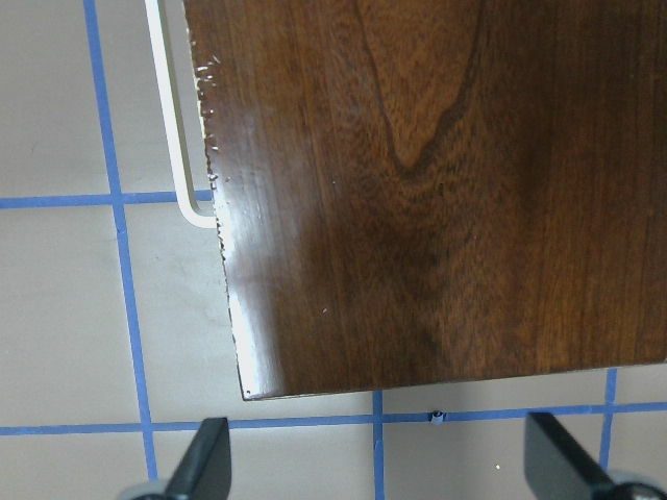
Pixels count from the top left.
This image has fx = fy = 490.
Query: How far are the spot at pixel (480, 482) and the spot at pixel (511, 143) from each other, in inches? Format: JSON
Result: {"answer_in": 16.9}
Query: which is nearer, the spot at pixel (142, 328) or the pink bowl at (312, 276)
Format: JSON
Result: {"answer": null}
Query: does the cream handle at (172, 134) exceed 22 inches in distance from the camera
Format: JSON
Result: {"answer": false}
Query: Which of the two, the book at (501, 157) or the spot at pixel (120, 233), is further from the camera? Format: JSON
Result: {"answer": null}
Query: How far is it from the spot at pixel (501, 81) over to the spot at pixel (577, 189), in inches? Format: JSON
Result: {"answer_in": 2.7}
